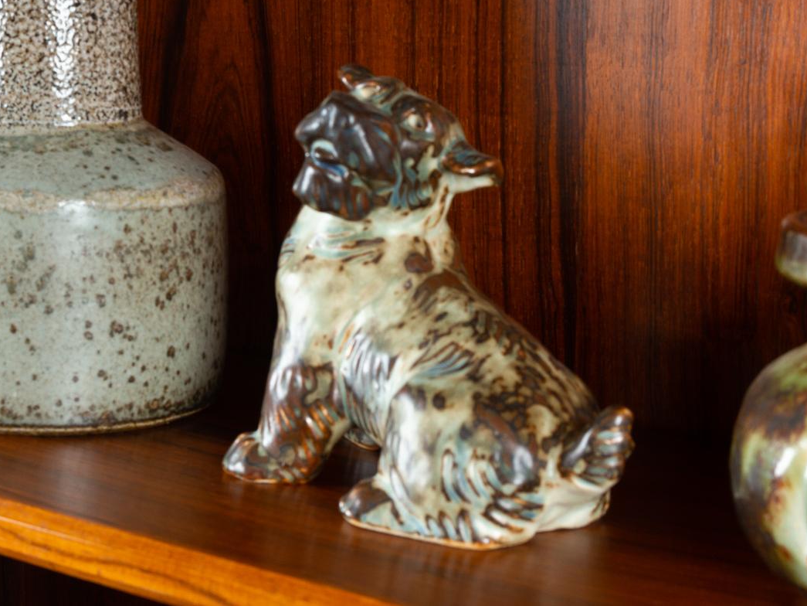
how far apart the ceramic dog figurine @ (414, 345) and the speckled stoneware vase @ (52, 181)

The ceramic dog figurine @ (414, 345) and the speckled stoneware vase @ (52, 181) are 159 millimeters apart.

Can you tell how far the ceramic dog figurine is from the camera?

The ceramic dog figurine sits 841 millimeters from the camera.

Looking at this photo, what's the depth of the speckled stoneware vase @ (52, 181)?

The camera sees the speckled stoneware vase @ (52, 181) at a depth of 917 millimeters.

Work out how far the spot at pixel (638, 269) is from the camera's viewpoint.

The camera sees the spot at pixel (638, 269) at a depth of 954 millimeters.

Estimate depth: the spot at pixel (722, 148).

From the look of it, the spot at pixel (722, 148) is 932 millimeters from the camera.

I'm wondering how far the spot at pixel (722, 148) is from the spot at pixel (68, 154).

A straight line from the spot at pixel (68, 154) to the spot at pixel (722, 148) would be 246 millimeters long.

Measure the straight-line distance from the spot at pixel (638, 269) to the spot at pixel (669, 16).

The spot at pixel (638, 269) and the spot at pixel (669, 16) are 98 millimeters apart.

